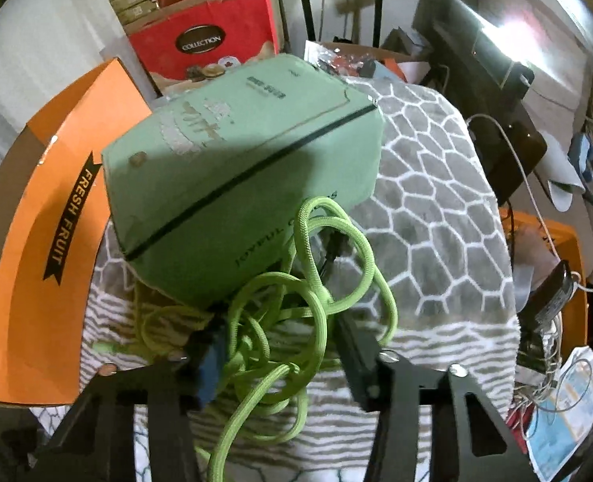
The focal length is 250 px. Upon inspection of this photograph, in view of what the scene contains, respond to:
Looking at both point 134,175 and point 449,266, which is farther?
point 449,266

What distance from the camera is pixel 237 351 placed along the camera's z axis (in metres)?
0.11

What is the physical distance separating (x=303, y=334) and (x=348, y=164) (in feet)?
0.29

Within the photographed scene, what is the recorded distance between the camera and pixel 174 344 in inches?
4.95

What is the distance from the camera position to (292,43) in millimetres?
704

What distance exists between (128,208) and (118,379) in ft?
0.20

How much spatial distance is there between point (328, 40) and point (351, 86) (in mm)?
924

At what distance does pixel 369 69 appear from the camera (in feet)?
1.49

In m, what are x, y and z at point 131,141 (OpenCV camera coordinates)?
(-0.078, -0.048, 0.089)

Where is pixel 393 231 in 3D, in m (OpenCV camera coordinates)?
(0.062, -0.006, 0.146)

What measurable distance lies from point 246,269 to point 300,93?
0.09 m

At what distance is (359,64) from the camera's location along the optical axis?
478 millimetres

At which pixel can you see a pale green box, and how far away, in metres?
[241,160], 0.080 metres

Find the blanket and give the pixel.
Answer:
(428,219)

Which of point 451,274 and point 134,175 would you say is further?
point 451,274

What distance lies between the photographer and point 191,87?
0.50 meters

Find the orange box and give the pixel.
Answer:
(49,260)

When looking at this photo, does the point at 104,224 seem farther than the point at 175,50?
No

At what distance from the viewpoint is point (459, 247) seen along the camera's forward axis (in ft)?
0.45

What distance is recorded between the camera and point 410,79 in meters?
0.47
